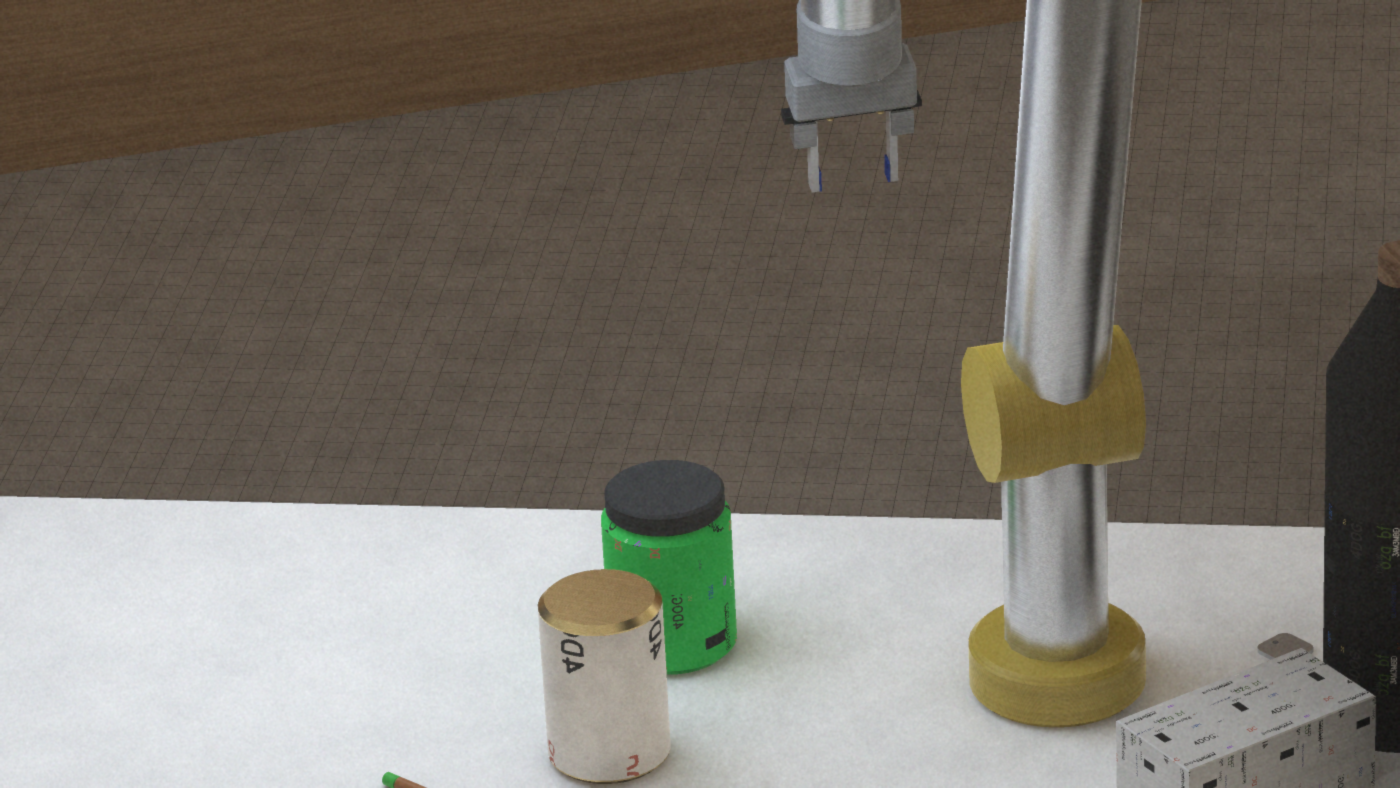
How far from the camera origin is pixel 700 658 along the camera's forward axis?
3197mm

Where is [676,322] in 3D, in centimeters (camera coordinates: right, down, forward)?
(-2.2, -6.8, 495.1)

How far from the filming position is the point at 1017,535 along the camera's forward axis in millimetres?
3100

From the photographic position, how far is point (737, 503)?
4.63 metres

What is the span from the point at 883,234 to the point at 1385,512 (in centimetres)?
210.9

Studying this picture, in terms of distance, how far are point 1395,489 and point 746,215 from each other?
218.8 cm

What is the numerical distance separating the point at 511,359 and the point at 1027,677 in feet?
6.01

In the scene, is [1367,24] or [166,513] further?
[1367,24]

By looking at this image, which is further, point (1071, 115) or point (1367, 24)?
point (1367, 24)

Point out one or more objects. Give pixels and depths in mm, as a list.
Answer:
- jar [677,553]: 3158 mm

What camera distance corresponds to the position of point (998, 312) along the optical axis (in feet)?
16.20

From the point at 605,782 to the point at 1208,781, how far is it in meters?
0.37

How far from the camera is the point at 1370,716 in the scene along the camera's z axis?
3.02 metres

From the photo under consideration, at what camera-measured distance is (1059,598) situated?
3108 mm

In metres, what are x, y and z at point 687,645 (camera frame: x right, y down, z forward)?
(-0.008, 0.155, 3.189)

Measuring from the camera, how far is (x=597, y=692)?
3.06m

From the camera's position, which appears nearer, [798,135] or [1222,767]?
[1222,767]

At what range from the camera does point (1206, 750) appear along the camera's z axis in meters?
2.97
